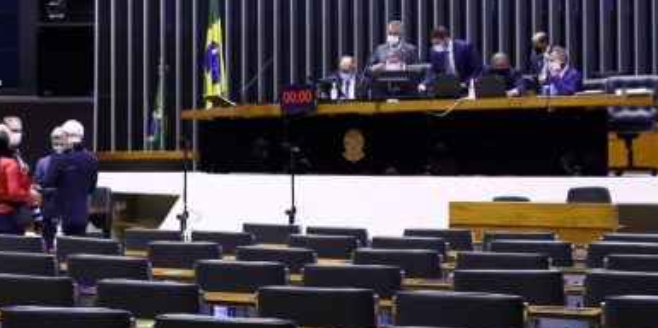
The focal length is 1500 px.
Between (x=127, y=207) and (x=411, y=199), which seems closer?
(x=411, y=199)

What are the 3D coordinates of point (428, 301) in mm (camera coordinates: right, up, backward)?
(340, -473, -5204)

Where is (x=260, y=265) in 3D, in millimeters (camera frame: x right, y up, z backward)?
(-299, -445, -6548)

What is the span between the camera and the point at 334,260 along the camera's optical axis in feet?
26.9

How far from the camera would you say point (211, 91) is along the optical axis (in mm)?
16294

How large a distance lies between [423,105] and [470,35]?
5.36 metres

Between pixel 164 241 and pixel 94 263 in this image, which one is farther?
pixel 164 241

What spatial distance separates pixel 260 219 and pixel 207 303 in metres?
6.98

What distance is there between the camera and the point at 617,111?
12.3m

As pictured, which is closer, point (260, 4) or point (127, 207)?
point (127, 207)

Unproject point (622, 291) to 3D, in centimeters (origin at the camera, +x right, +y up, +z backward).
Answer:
(116, -50, -603)

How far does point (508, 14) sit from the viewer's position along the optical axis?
1742 centimetres

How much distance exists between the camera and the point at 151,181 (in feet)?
46.3

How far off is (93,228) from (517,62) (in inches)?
222

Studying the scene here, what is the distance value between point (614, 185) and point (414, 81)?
6.86ft

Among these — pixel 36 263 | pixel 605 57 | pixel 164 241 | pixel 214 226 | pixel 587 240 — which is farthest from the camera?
pixel 605 57

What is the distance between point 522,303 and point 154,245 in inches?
136

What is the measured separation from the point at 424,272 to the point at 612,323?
216 cm

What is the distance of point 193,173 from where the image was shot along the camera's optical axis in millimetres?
13905

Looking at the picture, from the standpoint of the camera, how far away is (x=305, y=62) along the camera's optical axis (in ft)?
61.3

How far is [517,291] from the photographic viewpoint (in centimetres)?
610

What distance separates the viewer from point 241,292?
6541mm

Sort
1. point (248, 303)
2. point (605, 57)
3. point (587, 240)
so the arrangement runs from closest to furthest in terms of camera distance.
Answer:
point (248, 303), point (587, 240), point (605, 57)
